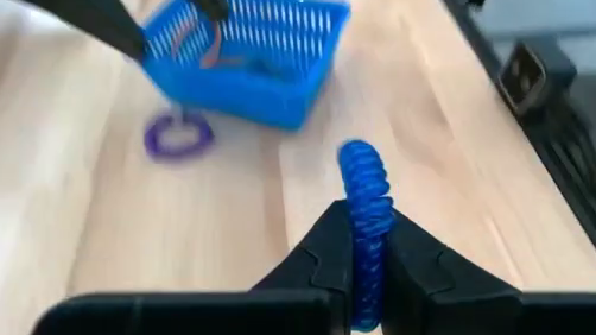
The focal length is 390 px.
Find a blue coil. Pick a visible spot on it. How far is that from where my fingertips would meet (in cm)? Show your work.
Where the fingertips would meet: pixel (361, 220), depth ≈ 11.0 cm
Blue coil: pixel (363, 174), depth ≈ 9.6 cm
Forward = object depth - fingertip depth = 9.6 - 11.0 = -1.4 cm
Right of the fingertips ≈ -0.1 cm
Down from the fingertips ≈ -1.4 cm
Distance = √(forward² + right² + down²) = √((-1.4)² + (-0.1)² + (-1.4)²) = 2.0 cm
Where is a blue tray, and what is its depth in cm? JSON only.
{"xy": [281, 29], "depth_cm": 35.2}
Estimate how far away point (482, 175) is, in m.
0.282
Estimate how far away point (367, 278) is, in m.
0.084
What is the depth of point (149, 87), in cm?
34.7
